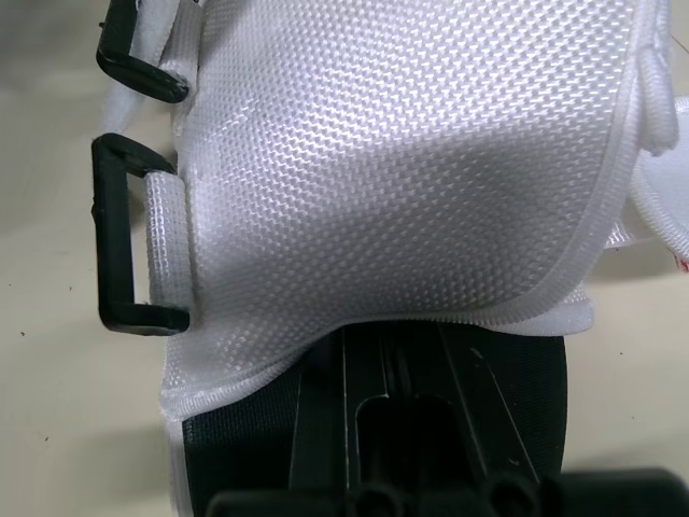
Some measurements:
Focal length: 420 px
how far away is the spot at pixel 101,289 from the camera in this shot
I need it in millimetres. 60
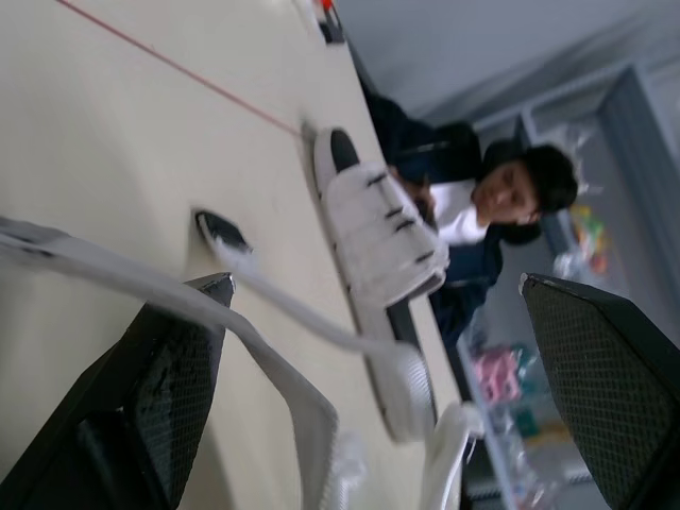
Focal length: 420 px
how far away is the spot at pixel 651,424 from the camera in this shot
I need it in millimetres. 60
